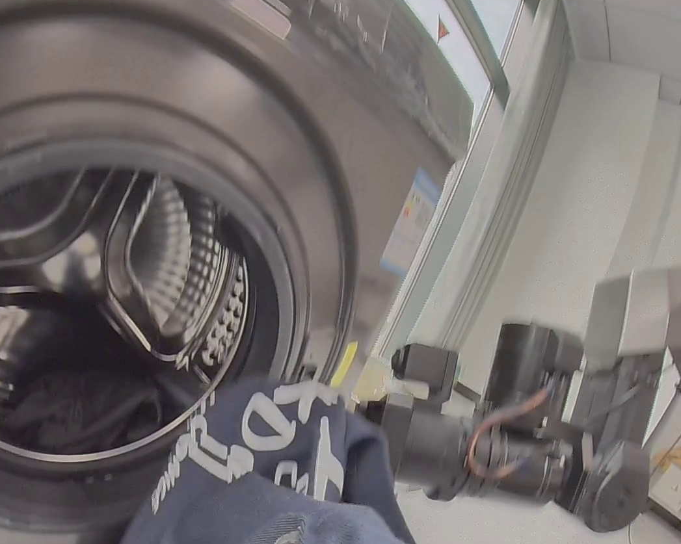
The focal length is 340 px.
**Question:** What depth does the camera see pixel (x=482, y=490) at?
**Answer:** Approximately 161 mm.

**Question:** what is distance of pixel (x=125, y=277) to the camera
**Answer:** Depth: 433 mm.

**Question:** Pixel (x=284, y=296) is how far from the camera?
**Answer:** The depth is 280 mm.

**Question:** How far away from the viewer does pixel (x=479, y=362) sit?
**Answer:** I'd estimate 2279 mm.

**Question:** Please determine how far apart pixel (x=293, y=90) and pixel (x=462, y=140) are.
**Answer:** Around 227 mm.

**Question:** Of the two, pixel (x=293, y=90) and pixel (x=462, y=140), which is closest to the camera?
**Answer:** Pixel (x=293, y=90) is closer.

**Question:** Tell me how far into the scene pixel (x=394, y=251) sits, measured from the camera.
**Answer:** Somewhere near 368 mm.

